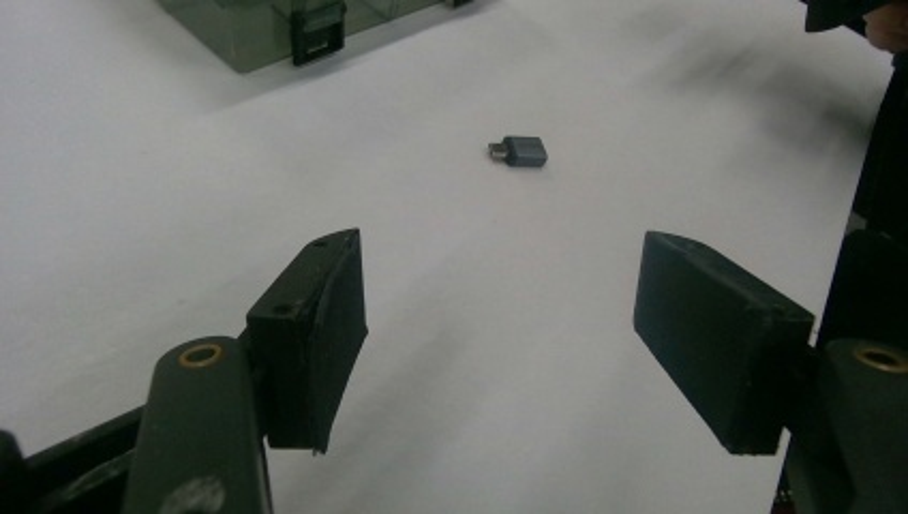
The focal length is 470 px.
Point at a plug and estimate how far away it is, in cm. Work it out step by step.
Location: (519, 150)
Edge pixels: (488, 148), (544, 153)
Apparent size = √((544 - 488)² + (153 - 148)²) = 56 px
Physical size ≈ 2.6 cm
Distance = focal length × physical size / apparent size = 470 × 2.6 / 56 = 21.8 cm
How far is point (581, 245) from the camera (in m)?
0.202
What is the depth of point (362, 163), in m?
0.197
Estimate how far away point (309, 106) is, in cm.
20.8
